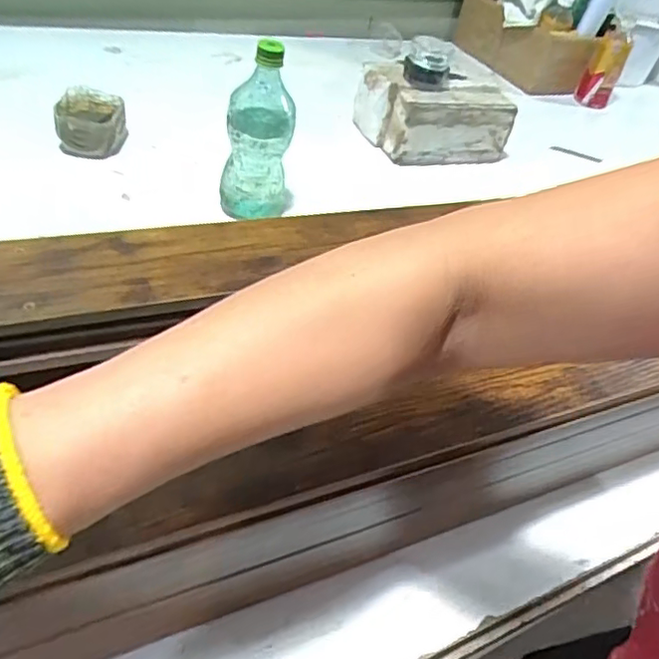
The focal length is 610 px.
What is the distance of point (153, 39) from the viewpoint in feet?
3.667

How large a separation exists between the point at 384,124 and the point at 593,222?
785 millimetres

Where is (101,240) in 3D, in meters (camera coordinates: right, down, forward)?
(-0.190, -0.074, 0.503)

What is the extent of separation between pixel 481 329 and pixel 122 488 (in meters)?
0.161

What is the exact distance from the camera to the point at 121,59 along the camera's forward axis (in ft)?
3.539

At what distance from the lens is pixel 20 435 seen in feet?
0.670

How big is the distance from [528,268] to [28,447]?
19.7 cm

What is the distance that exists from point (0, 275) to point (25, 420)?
291 millimetres

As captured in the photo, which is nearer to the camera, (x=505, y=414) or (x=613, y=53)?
(x=505, y=414)

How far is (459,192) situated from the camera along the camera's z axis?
1734 millimetres

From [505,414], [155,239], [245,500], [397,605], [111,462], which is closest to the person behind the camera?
[111,462]

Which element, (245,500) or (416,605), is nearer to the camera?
(245,500)

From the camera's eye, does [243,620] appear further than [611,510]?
No

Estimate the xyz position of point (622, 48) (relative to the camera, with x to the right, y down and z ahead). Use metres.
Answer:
(0.612, -0.587, 1.265)

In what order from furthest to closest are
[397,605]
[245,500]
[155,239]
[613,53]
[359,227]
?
[613,53], [359,227], [155,239], [397,605], [245,500]

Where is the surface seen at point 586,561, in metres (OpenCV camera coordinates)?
(0.213, 0.192, 0.501)

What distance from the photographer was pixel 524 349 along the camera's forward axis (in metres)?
0.263

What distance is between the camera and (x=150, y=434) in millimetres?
217

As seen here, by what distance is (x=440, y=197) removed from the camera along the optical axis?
174.1cm

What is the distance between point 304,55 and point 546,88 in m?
0.562

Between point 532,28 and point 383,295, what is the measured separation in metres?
1.308

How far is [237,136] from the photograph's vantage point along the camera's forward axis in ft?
2.264

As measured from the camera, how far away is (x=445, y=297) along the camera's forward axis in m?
0.267
